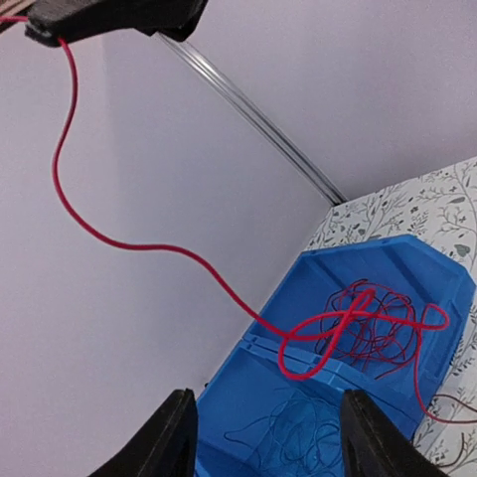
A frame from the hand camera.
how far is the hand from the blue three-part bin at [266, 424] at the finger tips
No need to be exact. About 0.38m.
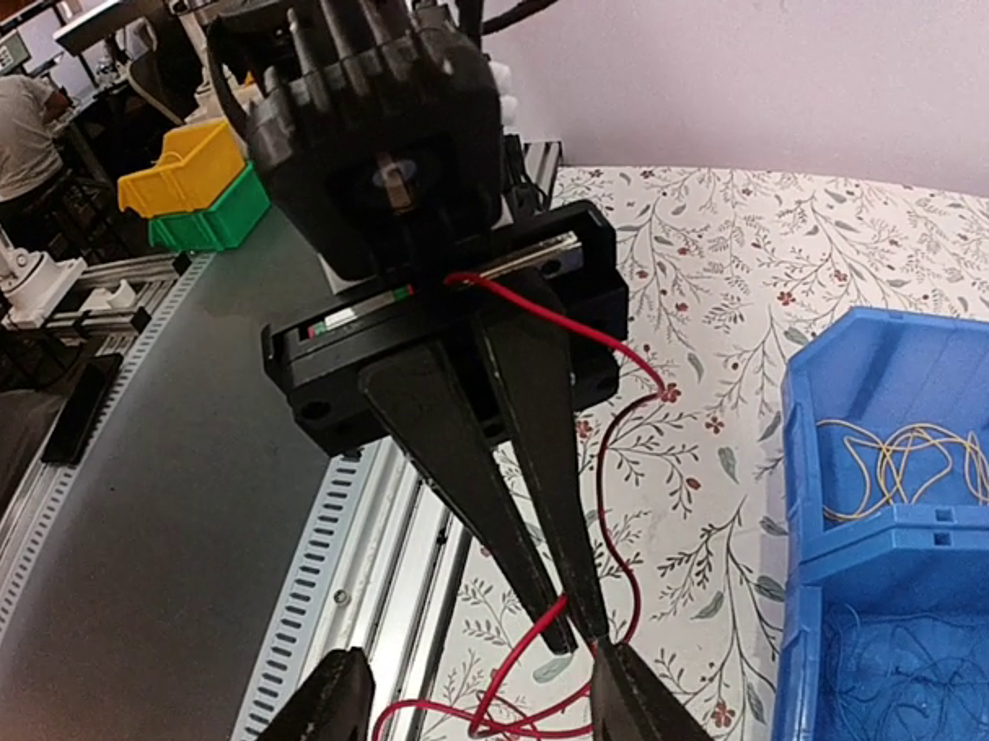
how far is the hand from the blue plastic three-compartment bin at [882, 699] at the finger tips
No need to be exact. About 0.33m.
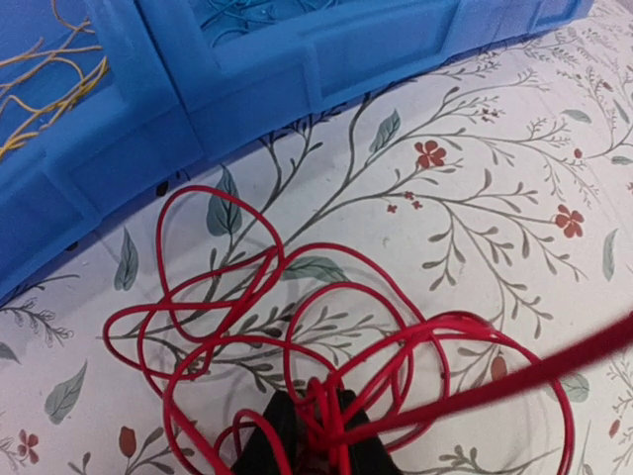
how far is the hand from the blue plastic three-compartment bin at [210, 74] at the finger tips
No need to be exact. About 0.10m.
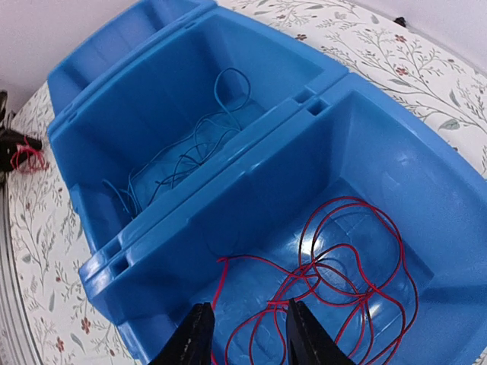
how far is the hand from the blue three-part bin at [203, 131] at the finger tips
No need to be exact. About 0.22m.
